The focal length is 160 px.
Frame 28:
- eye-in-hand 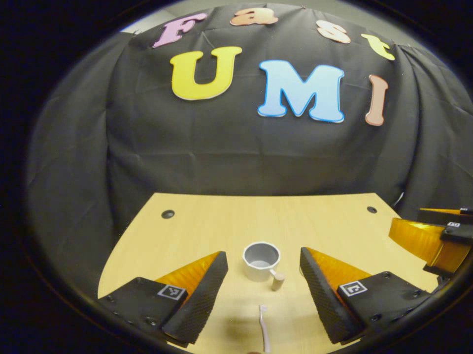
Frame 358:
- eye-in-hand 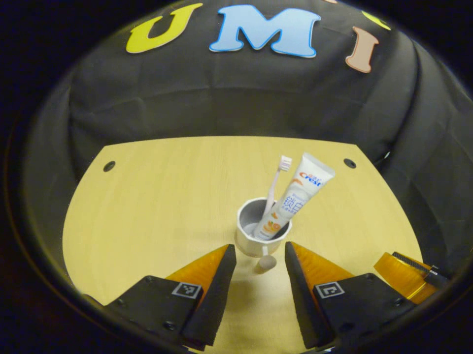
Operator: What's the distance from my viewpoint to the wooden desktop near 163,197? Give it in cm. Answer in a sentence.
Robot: The distance between the lens and the wooden desktop near 163,197 is 37.2 cm.
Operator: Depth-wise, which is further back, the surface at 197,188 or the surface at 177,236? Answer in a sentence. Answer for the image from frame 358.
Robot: Comparing how far the surface at 197,188 and the surface at 177,236 are from the camera, the farther is the surface at 197,188.
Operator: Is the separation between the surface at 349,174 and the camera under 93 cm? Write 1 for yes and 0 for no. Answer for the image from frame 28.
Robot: 1
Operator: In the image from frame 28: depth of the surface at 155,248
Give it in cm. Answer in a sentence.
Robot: From where the picture was taken, the surface at 155,248 is about 43.4 cm away.
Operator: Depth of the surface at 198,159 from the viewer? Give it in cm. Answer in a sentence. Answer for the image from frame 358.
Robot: The estimated depth of the surface at 198,159 from the camera is 49.0 cm.
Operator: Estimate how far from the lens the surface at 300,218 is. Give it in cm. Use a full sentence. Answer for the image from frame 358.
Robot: The distance between the camera and the surface at 300,218 comes out to 33.2 cm.
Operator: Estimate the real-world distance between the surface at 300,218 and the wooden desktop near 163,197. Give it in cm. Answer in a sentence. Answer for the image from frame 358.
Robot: A string stretched from the surface at 300,218 to the wooden desktop near 163,197 would measure 34.1 cm.
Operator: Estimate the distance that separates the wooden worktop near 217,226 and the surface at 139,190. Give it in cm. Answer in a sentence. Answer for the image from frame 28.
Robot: The straight-line distance between the wooden worktop near 217,226 and the surface at 139,190 is 64.9 cm.
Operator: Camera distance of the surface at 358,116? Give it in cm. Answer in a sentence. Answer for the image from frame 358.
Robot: The range from the camera to the surface at 358,116 is 49.3 cm.
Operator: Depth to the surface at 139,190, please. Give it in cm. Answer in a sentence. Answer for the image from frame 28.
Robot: The picture puts the surface at 139,190 at a depth of 87.3 cm.
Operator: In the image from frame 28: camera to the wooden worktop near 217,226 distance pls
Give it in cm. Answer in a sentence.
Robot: The wooden worktop near 217,226 lies at roughly 55.0 cm from the camera.
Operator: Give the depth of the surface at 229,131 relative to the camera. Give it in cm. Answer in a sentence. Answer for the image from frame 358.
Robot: The estimated depth of the surface at 229,131 from the camera is 61.0 cm.
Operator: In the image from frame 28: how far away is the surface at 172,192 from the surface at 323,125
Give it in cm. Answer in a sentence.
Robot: The 3D distance between the surface at 323,125 and the surface at 172,192 comes to 86.1 cm.
